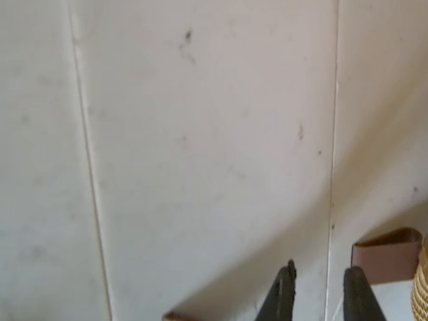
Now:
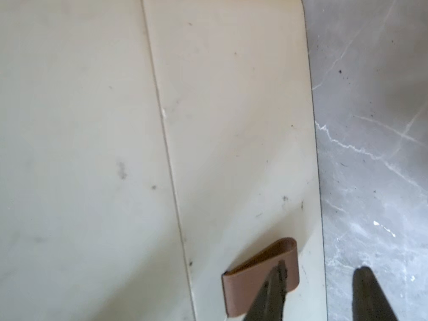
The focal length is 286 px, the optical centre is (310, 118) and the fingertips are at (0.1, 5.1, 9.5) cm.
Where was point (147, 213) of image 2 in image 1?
[310, 173]
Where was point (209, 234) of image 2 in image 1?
[350, 205]
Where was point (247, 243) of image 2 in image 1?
[377, 222]
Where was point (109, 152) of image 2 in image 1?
[293, 114]
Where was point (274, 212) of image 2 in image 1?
[404, 200]
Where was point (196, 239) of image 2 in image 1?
[340, 207]
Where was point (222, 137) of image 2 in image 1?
[372, 113]
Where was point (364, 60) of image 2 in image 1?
out of view
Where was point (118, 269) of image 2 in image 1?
[283, 215]
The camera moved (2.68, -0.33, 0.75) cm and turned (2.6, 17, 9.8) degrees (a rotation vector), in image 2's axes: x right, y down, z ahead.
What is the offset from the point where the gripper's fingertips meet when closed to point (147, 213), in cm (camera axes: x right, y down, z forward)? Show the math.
Same point in image 1: (310, 173)
Lens distortion: small
With the camera's turn undone = (310, 173) rotated by (-2.6, -17, -9.8) degrees = (234, 196)
Disparity in x = 234 − 147 = 87 px
Pixels from centre = 234 − 310 = -76 px
Depth = (focal length × move right − pixels from centre × move ahead) / disparity = (286 × 2.68 − (-76) × 0.75) / 87 = (766.48 − (-57)) / 87 = 823.48 / 87 = 9.5 cm
Right of the camera ≈ -5.4 cm
Down from the camera ≈ 2.9 cm
Offset = (right, down, depth) − fingertips = (-5.4, 2.9, 9.5) − (0.1, 5.1, 9.5) = (-5.5, -2.2, 0.0) cm
Would the fingertips close on that exact spot? no
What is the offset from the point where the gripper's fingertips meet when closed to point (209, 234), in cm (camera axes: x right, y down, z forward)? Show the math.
Same point in image 1: (350, 205)
Lens distortion: small
With the camera's turn undone = (350, 205) rotated by (-2.6, -17, -9.8) degrees = (280, 218)
Disparity in x = 280 − 209 = 71 px
Pixels from centre = 280 − 310 = -30 px
Depth = (focal length × move right − pixels from centre × move ahead) / disparity = (286 × 2.68 − (-30) × 0.75) / 71 = (766.48 − (-22.5)) / 71 = 788.98 / 71 = 11.1 cm
Right of the camera ≈ -4.0 cm
Down from the camera ≈ 4.2 cm
Offset = (right, down, depth) − fingertips = (-4.0, 4.2, 11.1) − (0.1, 5.1, 9.5) = (-4.1, -0.9, 1.6) cm
Would the fingertips close on that exact spot? no
